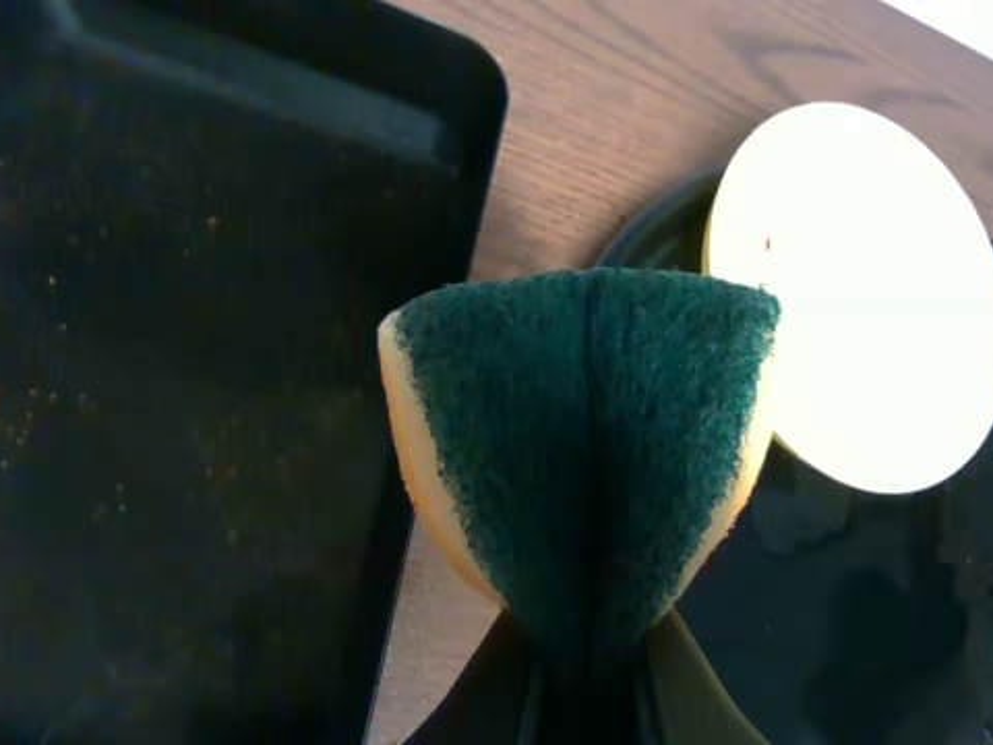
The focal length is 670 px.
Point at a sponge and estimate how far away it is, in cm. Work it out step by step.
Position in the image: (576, 379)
Edge pixels: (571, 272), (623, 664)
Size in pixels = sqrt((623 - 571)**2 + (664 - 272)**2) = 395 px
Actual size ~ 4.5 cm
Distance from the camera = focal length * actual size / size in pixels = 670 * 4.5 / 395 = 7.6 cm
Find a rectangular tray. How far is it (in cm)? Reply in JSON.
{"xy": [203, 164], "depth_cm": 24.2}
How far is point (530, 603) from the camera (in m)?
0.072
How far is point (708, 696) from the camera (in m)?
0.067
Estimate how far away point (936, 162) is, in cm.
35.4
